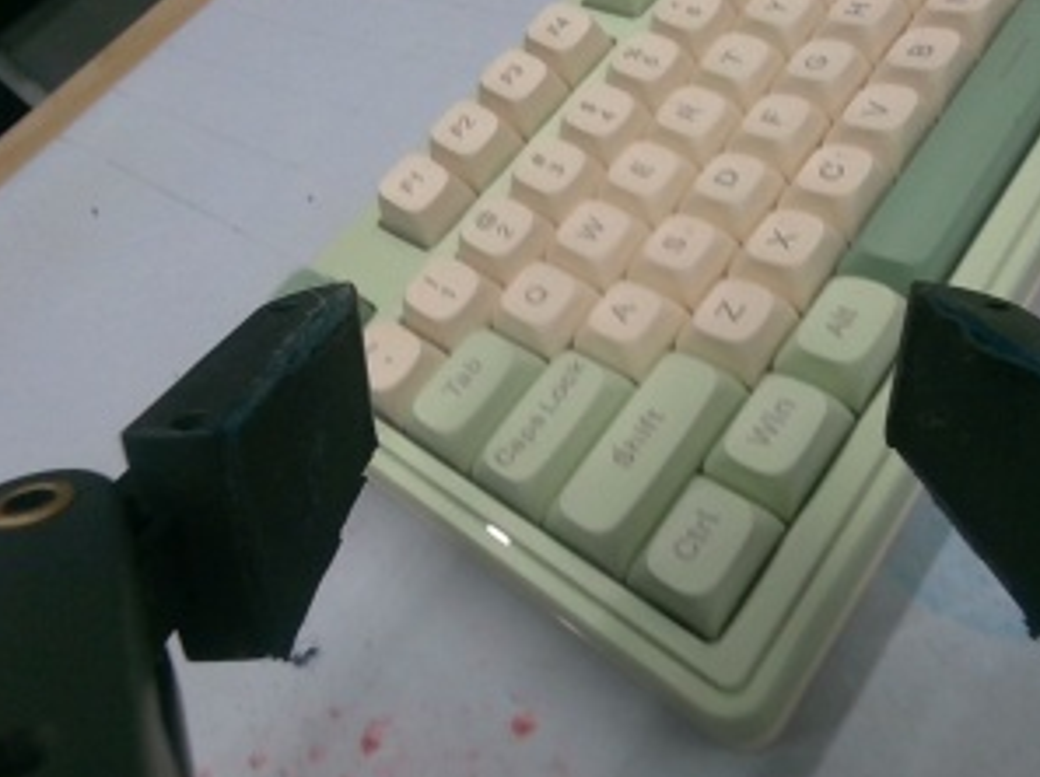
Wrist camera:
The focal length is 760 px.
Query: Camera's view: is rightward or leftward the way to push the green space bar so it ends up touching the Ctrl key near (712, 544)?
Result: leftward
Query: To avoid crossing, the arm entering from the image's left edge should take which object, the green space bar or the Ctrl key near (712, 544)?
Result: the Ctrl key
